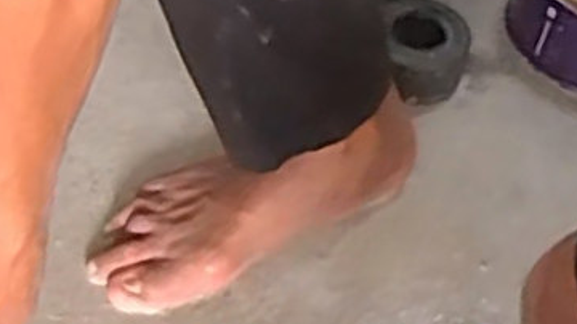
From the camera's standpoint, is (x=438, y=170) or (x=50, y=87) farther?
(x=438, y=170)

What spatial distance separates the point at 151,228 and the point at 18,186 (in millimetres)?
210

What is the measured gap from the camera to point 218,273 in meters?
0.605

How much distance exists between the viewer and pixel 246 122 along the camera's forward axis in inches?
20.59

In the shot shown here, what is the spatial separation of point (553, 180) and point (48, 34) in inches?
17.89

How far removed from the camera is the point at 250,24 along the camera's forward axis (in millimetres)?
483

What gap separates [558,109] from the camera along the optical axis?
29.74 inches

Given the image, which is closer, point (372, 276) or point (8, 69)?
point (8, 69)

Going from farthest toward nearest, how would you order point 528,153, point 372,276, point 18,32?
point 528,153 > point 372,276 > point 18,32

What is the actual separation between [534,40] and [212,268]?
1.168 feet

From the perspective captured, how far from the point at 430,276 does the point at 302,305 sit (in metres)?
0.094

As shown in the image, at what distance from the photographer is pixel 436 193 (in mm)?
700

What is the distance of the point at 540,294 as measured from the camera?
593 mm

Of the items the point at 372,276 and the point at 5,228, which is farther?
the point at 372,276

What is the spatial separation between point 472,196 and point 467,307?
9.3 centimetres

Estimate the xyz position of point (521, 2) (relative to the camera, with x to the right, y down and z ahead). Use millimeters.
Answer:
(198, -136, 814)

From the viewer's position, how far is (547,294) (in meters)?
0.590

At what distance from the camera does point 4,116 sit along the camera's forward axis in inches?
14.82

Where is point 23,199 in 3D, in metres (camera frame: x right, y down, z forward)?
(-0.118, 0.017, 0.420)

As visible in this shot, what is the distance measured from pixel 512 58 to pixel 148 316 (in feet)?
1.269

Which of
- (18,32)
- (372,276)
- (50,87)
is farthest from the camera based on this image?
(372,276)

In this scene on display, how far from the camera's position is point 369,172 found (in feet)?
2.113

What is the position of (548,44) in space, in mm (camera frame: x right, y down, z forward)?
(210, -95, 774)
